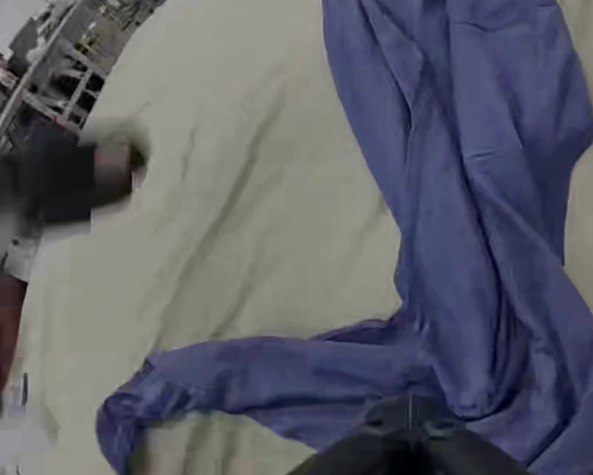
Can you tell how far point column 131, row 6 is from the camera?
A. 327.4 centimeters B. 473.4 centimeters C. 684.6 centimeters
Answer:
B
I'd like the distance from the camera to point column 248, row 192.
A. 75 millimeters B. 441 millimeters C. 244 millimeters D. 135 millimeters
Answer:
B
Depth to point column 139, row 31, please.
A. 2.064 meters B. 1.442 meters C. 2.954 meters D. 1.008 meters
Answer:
B
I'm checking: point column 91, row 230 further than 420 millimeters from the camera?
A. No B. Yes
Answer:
B
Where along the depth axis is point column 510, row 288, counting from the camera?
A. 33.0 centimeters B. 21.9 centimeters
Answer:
B
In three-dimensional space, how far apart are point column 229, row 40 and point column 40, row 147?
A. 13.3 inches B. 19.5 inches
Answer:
B
